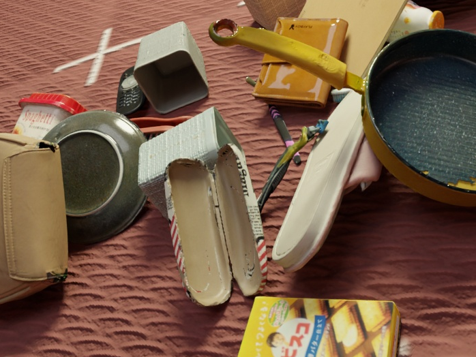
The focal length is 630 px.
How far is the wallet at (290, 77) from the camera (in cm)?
85.1
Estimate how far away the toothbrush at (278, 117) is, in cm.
83.3
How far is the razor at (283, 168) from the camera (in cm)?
72.2
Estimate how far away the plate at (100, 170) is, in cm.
81.1
